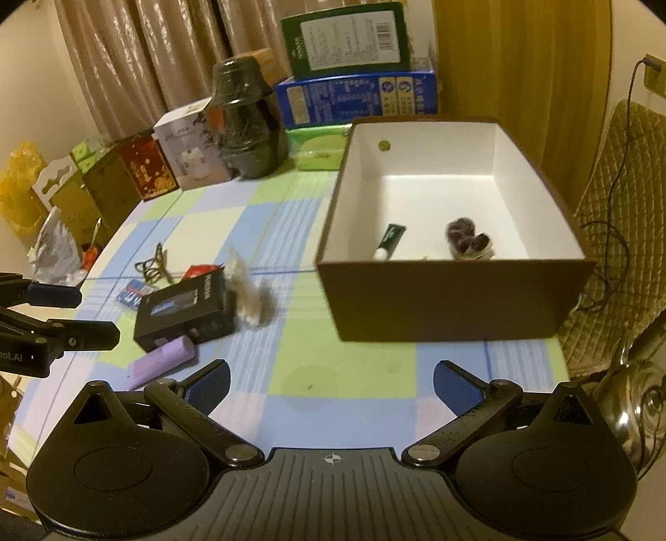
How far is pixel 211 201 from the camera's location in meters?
0.600

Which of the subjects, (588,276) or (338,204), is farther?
(338,204)

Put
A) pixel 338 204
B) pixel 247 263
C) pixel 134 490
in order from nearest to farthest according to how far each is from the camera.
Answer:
pixel 134 490, pixel 338 204, pixel 247 263

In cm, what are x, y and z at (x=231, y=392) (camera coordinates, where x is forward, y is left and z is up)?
(31.1, 10.8, -11.2)

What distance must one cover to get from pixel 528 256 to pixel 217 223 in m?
0.511

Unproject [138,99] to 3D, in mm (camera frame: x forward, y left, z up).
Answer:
(1295, 1112, 1086)

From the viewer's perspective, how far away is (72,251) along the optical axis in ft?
3.206

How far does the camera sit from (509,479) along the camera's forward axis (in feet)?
0.144

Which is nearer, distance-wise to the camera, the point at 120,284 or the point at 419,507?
the point at 419,507

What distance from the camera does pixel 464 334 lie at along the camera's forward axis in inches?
11.51

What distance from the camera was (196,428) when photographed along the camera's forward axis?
64mm

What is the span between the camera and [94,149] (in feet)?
3.601

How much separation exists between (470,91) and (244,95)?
0.503 meters

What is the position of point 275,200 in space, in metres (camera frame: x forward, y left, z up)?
(0.551, 0.103, 0.161)

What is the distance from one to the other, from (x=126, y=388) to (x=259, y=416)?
0.199 meters

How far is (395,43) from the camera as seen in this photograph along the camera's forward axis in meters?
0.372

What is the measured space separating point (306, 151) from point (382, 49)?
247 millimetres

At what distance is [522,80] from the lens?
1.690 ft

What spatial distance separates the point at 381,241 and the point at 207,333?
0.257 metres

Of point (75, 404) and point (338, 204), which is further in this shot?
point (338, 204)

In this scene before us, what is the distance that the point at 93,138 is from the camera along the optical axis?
1.078 meters

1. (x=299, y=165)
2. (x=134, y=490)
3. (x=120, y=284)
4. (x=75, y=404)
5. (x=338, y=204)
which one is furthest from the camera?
(x=299, y=165)

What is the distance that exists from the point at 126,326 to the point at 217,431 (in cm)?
45.0
